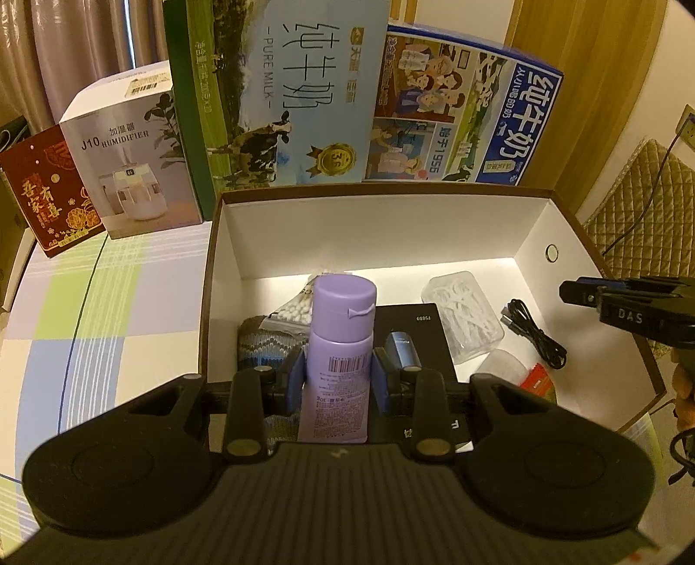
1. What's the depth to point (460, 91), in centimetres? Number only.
33.7
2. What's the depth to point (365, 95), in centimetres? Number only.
29.7
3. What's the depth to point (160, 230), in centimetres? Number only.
36.4
